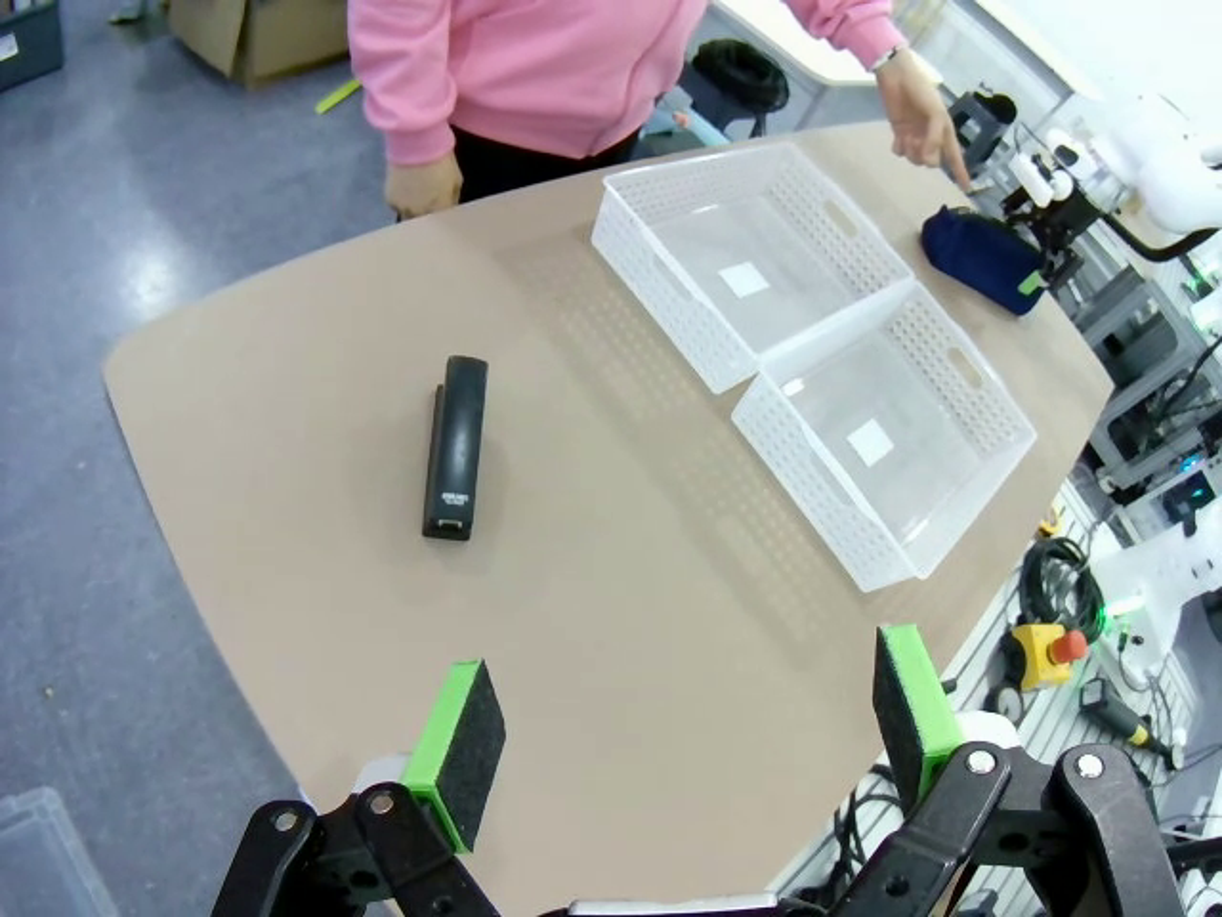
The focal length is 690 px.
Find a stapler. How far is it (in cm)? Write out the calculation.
Location: (457, 444)
Edge pixels: (445, 537), (464, 357)
Apparent span = √((464 - 445)² + (537 - 357)²) = 181 px
Actual span ≈ 12.0 cm
Depth = focal length · actual span / apparent span = 690 · 12.0 / 181 = 45.7 cm
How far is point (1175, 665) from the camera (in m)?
0.890
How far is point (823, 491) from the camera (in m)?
0.539
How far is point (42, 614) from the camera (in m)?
1.007
